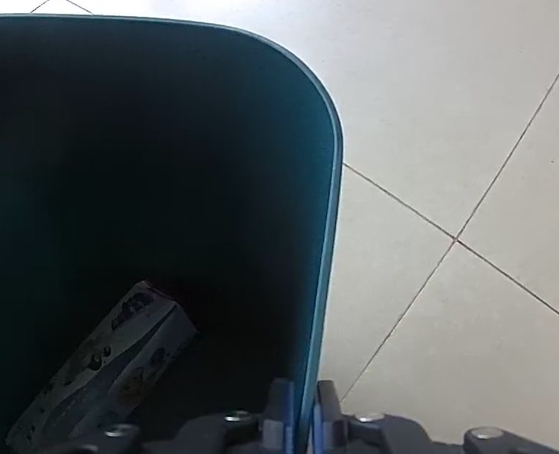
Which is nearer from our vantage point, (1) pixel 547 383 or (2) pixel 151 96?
(2) pixel 151 96

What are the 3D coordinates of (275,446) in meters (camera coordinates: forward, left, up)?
(0.093, 0.001, -0.040)

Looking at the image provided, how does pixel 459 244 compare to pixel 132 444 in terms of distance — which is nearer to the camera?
pixel 132 444

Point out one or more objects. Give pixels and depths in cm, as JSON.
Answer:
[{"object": "flat packet", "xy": [113, 369], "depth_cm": 32.6}]

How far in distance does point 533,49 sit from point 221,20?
368 millimetres

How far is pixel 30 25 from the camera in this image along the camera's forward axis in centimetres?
18.0

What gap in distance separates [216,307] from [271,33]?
350mm

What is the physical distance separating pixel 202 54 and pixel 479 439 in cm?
15.1

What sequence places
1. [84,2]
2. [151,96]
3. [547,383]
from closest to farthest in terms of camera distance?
1. [151,96]
2. [547,383]
3. [84,2]

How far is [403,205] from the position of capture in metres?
0.465

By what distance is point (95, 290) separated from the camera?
1.095 feet

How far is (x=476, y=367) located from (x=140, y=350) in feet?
0.835

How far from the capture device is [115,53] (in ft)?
0.622

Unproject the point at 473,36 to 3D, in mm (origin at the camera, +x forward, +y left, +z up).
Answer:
(577, -223, 228)

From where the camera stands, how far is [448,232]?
45.2 centimetres

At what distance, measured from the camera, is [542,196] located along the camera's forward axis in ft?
1.557

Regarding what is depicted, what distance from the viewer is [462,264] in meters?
0.438

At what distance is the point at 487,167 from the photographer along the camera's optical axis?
19.17 inches
